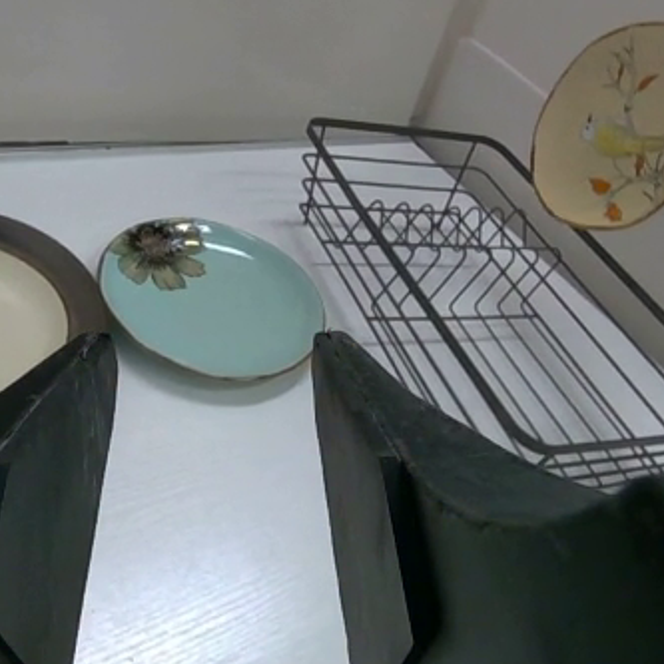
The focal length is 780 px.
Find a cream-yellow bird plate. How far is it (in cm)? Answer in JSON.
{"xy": [609, 162], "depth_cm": 67.3}
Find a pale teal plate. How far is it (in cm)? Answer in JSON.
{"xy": [202, 292], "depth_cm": 68.7}
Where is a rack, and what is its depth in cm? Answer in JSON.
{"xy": [481, 308], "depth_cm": 81.9}
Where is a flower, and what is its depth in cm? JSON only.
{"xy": [158, 248], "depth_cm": 70.5}
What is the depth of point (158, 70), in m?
0.84
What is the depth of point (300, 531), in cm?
53.0
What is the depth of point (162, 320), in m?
0.64
